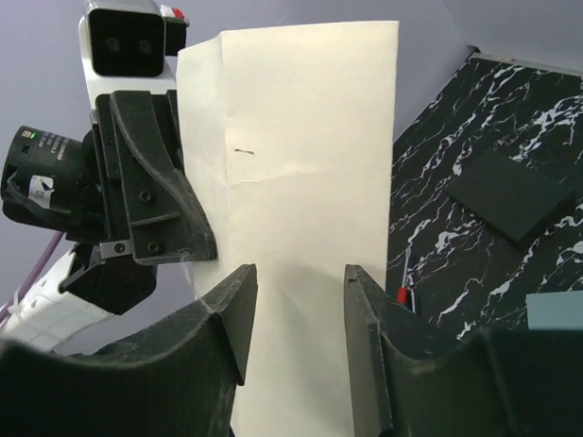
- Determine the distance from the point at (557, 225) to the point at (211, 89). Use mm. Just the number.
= 540
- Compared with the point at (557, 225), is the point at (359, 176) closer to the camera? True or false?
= true
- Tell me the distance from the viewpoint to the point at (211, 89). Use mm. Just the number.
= 165
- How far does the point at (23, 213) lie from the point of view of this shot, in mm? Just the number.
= 311
